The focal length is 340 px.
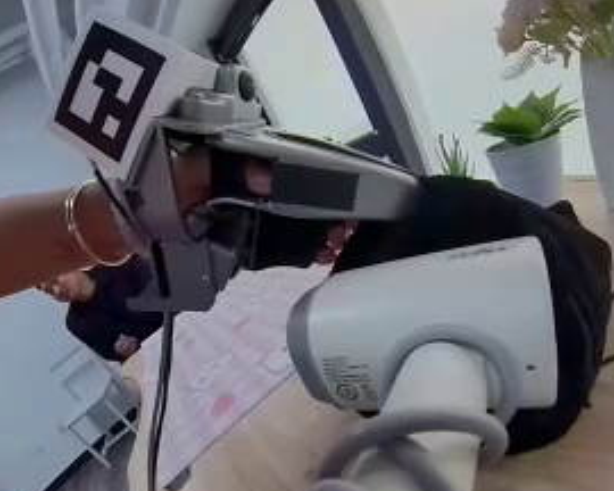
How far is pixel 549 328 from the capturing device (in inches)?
3.52

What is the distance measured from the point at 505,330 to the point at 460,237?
8.0 centimetres

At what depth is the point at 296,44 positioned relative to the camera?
1506 millimetres

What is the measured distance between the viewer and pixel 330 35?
4.033 feet

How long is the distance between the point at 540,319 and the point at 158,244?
18.7 cm

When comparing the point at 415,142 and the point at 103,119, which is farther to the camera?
the point at 415,142

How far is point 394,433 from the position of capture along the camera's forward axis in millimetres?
76

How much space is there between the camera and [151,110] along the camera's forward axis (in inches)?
6.11

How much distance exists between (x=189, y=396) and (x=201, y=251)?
0.349 metres

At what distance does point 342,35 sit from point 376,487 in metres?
1.378

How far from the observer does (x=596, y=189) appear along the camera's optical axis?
40.0cm

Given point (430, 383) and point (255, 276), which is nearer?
point (430, 383)

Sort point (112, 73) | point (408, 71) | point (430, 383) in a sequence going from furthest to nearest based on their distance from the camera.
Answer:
point (408, 71) > point (112, 73) > point (430, 383)

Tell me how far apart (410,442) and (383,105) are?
127.5 cm

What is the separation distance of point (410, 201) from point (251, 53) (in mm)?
1913

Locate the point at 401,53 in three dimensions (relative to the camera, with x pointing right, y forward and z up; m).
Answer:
(0.295, 1.155, 0.682)

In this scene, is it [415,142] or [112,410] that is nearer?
[415,142]

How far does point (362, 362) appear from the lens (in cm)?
11.9

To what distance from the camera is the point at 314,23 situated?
1358 mm

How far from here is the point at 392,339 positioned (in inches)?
4.46

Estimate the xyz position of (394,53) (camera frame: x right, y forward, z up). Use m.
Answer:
(0.274, 1.168, 0.686)

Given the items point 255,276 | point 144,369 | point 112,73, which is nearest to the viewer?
point 112,73

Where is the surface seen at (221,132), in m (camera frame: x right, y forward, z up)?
(-0.041, 0.170, 0.054)
